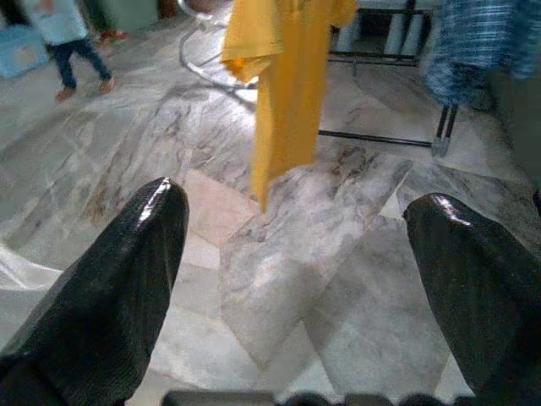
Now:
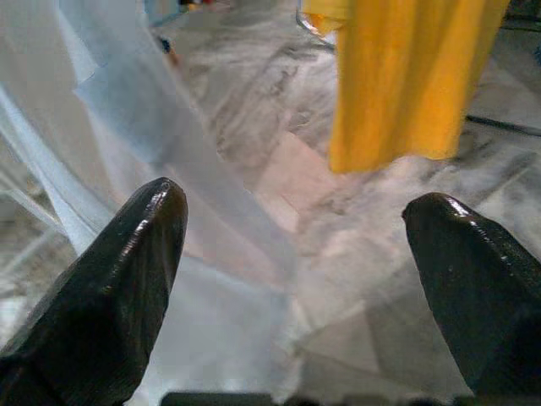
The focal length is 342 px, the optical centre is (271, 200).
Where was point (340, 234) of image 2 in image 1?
[265, 261]
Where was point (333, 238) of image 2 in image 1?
[259, 267]
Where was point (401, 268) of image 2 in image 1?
[330, 281]
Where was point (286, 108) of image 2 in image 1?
[186, 147]
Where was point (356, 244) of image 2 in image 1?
[283, 268]
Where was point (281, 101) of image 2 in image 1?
[179, 141]
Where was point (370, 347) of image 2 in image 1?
[319, 368]
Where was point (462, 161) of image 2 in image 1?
[358, 173]
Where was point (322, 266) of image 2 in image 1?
[254, 297]
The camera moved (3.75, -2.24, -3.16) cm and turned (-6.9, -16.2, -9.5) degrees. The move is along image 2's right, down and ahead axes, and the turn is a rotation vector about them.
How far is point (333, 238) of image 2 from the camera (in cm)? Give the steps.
In image 1: (259, 267)
Lens distortion: small
Corrected for the turn = (259, 267) rotated by (6.9, 16.2, 9.5) degrees = (349, 231)
Shift in x = 349 - 333 = 16 px
Pixels from centre = 349 - 271 = 78 px
Depth = (focal length * move right - pixels from centre * move ahead) / shift = (342 * 3.75 - 78 * (-3.16)) / 16 = (1282.5 - (-246.48)) / 16 = 1528.98 / 16 = 95.6 cm
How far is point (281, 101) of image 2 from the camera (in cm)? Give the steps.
In image 1: (179, 141)
Lens distortion: small
Corrected for the turn = (179, 141) rotated by (6.9, 16.2, 9.5) degrees = (291, 93)
Shift in x = 291 - 281 = 10 px
Pixels from centre = 291 - 271 = 20 px
Depth = (focal length * move right - pixels from centre * move ahead) / shift = (342 * 3.75 - 20 * (-3.16)) / 10 = (1282.5 - (-63.2)) / 10 = 1345.7 / 10 = 134.6 cm
